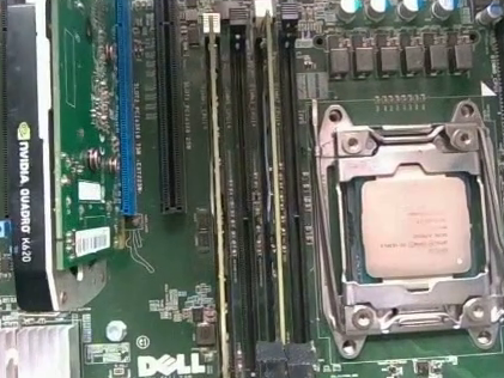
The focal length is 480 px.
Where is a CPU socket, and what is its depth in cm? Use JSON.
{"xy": [414, 256], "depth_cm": 18.8}
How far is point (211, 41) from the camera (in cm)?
17.5
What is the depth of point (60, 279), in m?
0.13
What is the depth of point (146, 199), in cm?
19.2
